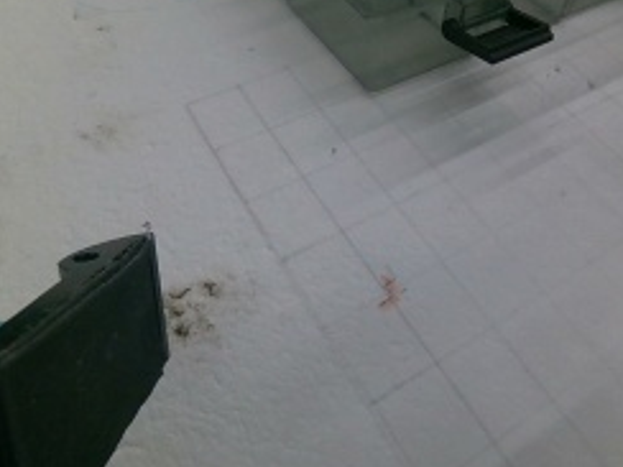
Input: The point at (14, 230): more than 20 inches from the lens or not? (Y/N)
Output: N
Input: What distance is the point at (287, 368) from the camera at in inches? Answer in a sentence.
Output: I'd estimate 5.6 inches.
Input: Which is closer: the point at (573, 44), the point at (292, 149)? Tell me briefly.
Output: The point at (292, 149).
